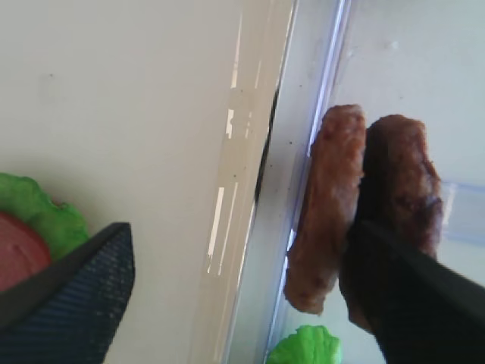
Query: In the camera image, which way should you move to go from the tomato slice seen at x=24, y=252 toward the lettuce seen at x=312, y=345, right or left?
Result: right
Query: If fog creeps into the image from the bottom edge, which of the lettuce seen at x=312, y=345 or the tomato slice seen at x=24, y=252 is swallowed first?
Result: the lettuce
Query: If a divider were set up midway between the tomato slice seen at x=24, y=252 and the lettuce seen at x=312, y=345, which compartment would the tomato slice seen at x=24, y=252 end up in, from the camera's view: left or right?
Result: left
